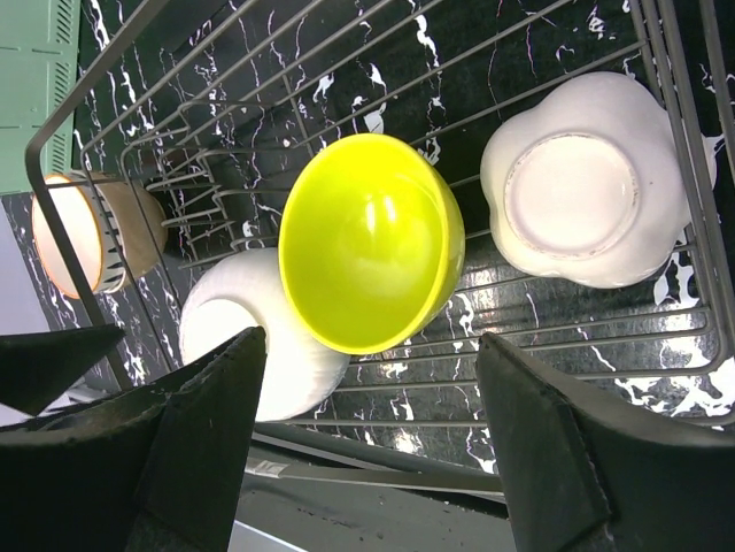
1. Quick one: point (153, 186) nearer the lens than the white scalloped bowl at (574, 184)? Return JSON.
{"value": false}
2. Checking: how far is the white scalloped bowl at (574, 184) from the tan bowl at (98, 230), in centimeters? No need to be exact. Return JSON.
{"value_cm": 36}
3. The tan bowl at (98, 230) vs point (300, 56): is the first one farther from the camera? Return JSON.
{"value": true}
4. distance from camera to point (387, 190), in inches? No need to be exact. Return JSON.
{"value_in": 10}
